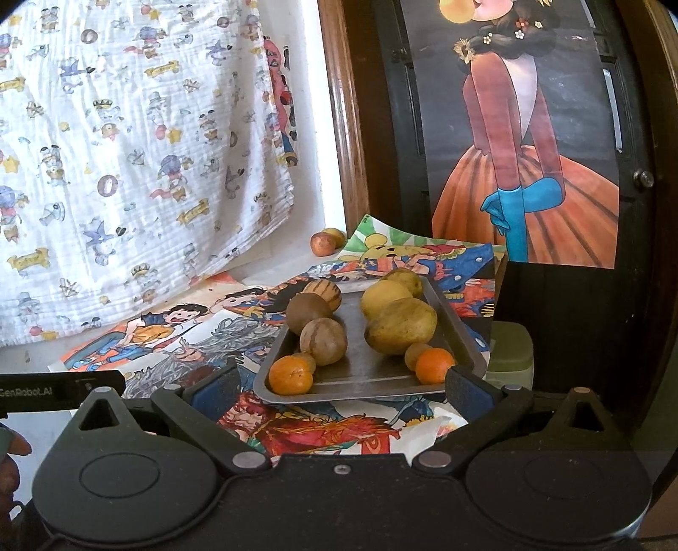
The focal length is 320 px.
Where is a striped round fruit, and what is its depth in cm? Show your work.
Pixel: (316, 285)
Endpoints: (310, 282), (340, 302)
Size in pixels = √((340 − 310)² + (302 − 282)²) = 36 px
Real size ≈ 4.7 cm
Depth = focal length × real size / size in pixels = 320 × 4.7 / 36 = 41.8 cm
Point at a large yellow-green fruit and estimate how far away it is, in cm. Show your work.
Pixel: (406, 322)
Endpoints: (368, 343), (434, 309)
Size in pixels = √((434 − 368)² + (343 − 309)²) = 74 px
Real size ≈ 7.1 cm
Depth = focal length × real size / size in pixels = 320 × 7.1 / 74 = 30.7 cm
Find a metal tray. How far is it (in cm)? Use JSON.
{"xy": [365, 374], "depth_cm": 28.6}
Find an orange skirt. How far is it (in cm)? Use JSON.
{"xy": [577, 232], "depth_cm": 71.0}
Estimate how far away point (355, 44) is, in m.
0.70
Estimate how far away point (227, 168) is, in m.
0.58
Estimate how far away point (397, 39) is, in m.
0.77
